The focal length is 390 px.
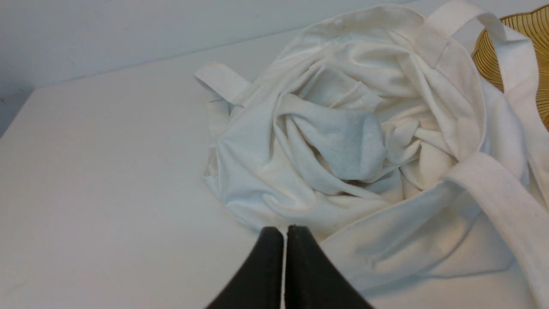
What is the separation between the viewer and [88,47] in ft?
1.74

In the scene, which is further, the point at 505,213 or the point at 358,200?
the point at 358,200

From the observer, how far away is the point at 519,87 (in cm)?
27.7

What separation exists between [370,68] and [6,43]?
49.0 centimetres

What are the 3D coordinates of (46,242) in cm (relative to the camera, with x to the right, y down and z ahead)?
(-19.4, 7.0, 32.8)

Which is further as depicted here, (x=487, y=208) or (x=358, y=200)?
(x=358, y=200)

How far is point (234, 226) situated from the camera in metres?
0.31

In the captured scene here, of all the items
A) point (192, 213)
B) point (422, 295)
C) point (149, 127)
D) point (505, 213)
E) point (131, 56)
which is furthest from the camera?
point (131, 56)

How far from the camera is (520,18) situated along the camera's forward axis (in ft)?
1.23

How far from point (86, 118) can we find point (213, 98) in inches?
6.42

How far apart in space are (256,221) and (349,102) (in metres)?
0.12

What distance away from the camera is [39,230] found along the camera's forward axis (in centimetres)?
34.0

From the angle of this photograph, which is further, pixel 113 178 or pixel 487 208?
pixel 113 178

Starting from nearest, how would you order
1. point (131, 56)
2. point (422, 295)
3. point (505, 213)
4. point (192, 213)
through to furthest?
point (505, 213)
point (422, 295)
point (192, 213)
point (131, 56)

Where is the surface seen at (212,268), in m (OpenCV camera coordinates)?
(-0.047, 0.079, 0.282)

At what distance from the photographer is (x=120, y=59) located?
54.8 centimetres

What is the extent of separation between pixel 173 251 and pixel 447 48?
0.800 ft

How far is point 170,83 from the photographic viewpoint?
50.0 centimetres

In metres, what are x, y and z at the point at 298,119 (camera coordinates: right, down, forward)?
(0.014, -0.025, 0.245)

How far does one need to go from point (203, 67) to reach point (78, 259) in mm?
190

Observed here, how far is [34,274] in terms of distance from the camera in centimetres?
30.4

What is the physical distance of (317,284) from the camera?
0.08 m

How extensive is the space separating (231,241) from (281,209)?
0.194ft
